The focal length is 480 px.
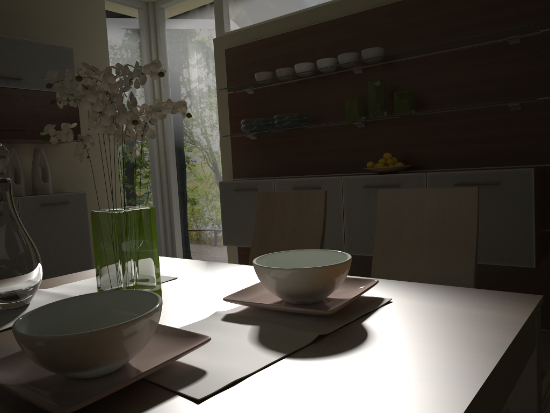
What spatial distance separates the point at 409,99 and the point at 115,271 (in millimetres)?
2624

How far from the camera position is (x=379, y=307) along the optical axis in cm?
107

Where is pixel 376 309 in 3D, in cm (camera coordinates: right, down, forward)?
(23, 23, 106)

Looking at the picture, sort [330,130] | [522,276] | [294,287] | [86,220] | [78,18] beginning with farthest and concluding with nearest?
[78,18], [86,220], [330,130], [522,276], [294,287]

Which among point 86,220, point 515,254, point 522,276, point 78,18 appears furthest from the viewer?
point 78,18

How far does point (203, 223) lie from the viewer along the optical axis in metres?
5.08

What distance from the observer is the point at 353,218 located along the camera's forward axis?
3398 mm

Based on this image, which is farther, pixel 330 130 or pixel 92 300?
pixel 330 130

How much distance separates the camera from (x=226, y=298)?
1089mm

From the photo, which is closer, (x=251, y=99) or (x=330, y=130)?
(x=330, y=130)

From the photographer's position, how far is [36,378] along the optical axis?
771 mm

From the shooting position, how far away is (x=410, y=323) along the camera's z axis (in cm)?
96

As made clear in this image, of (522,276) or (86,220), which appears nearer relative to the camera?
(522,276)

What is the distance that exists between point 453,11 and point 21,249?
3.04 meters

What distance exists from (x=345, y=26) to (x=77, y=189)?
279 centimetres

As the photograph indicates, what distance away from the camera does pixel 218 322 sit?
1.01 metres

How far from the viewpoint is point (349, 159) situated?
3759mm

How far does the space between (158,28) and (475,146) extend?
3.63 metres

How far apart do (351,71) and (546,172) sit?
1550 mm

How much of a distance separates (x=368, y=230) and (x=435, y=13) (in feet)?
5.09

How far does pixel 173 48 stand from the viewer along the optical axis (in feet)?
16.7

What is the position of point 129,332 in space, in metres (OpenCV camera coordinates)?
(-0.22, 0.19, 0.72)

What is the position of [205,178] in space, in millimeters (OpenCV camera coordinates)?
(-723, -295, 4986)
